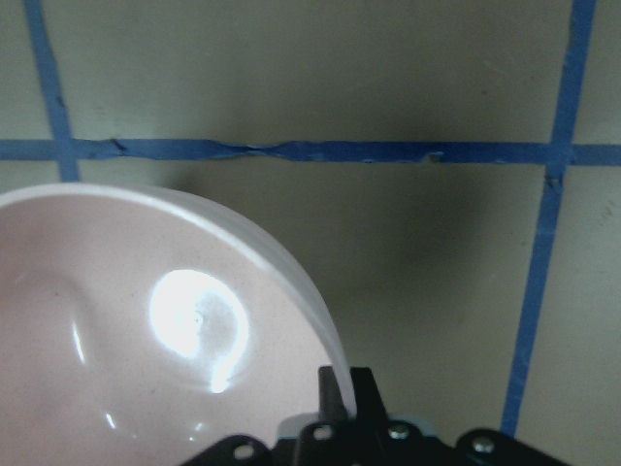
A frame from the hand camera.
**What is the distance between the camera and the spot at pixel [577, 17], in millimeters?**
About 188 millimeters.

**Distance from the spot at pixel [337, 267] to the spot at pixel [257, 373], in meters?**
About 0.065 meters.

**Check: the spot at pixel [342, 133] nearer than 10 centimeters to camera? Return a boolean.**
False

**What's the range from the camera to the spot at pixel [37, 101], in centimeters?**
About 20.7 centimeters.

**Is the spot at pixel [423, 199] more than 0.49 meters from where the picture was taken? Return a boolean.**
False

